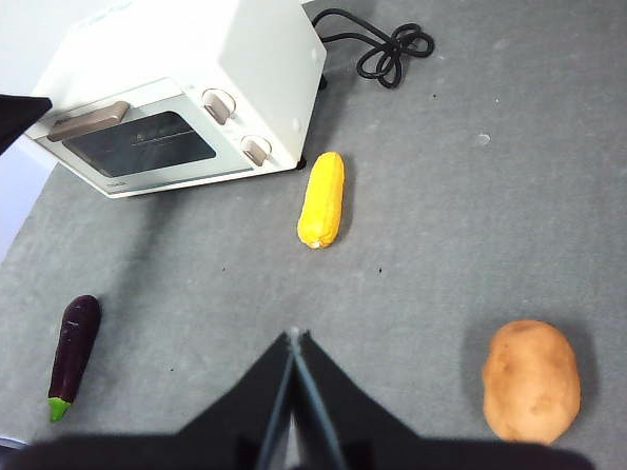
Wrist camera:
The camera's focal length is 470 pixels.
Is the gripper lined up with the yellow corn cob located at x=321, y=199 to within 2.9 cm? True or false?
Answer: False.
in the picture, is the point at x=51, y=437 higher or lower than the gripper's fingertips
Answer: The point at x=51, y=437 is lower in the picture.
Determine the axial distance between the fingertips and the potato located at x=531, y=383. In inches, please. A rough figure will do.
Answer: Depth-wise, along the approach, the potato located at x=531, y=383 lies in front of the fingers by 6 in.
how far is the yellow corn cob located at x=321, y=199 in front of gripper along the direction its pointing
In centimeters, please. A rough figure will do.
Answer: In the gripper's forward direction, the gap from the tips to the yellow corn cob located at x=321, y=199 measures 40 cm.
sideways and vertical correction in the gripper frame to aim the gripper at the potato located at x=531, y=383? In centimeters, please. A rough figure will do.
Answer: Aligning the claw with the potato located at x=531, y=383 in the gripper's own frame takes 16 cm to the right and 13 cm down.
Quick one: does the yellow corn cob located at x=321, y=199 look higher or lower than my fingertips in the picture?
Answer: The yellow corn cob located at x=321, y=199 is higher in the picture.
